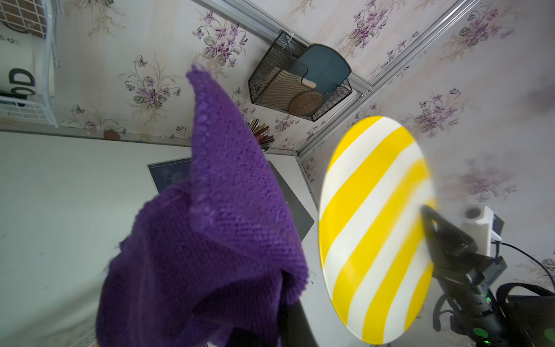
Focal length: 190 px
nearest to cam (the spot at 501,149|the spot at 390,168) = the spot at 390,168
the spot at 114,66 camera distance = 39.4 cm
larger camera distance the spot at 457,76 or the spot at 60,280 = the spot at 457,76
d(the spot at 457,76, the spot at 114,66) = 89.5 cm
depth to the spot at 170,36 = 38.9 cm
